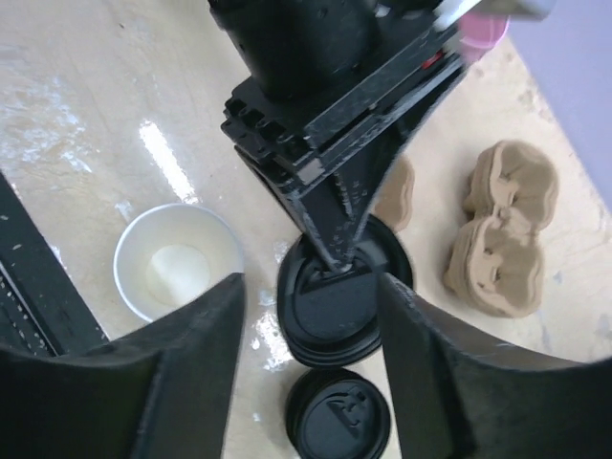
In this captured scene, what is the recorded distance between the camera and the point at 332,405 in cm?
34.2

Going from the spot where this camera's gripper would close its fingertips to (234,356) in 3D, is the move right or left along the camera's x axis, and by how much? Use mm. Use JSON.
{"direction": "left", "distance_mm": 26}

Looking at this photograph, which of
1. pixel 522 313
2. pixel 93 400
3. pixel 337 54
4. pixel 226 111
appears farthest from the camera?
pixel 522 313

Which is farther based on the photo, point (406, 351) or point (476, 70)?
point (476, 70)

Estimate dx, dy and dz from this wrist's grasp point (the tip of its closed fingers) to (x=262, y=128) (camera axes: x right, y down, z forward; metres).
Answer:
(-0.019, -0.061, 0.001)

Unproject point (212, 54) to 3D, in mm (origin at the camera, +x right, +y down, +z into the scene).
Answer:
(-113, -202, 418)

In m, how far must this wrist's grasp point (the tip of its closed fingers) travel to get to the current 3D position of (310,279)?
0.061

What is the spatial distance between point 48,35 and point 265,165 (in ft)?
1.160

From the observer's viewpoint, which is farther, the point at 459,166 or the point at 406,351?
the point at 459,166

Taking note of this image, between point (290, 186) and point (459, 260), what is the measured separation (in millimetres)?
329

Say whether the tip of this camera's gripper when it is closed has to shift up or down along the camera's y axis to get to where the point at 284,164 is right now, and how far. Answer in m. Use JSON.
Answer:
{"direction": "up", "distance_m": 0.045}

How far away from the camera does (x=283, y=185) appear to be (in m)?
0.150

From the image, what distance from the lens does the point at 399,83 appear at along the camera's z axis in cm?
14.3

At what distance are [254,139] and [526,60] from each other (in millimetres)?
631

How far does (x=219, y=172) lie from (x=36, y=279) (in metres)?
0.192

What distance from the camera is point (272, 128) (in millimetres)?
150

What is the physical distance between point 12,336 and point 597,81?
77.6 centimetres

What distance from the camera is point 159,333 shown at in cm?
8.5

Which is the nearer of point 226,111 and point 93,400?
point 93,400

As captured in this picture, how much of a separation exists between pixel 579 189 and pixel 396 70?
2.002 ft

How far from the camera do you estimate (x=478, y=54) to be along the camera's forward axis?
0.361 meters

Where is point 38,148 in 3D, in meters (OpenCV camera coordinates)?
(-0.253, -0.080, 0.342)

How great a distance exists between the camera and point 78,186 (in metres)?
0.349

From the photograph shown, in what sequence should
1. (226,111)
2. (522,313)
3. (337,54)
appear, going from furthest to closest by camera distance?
1. (522,313)
2. (226,111)
3. (337,54)

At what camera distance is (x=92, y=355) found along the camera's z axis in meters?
0.071

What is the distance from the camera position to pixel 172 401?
73 millimetres

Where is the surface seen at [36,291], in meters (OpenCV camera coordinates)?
(-0.242, 0.049, 0.324)
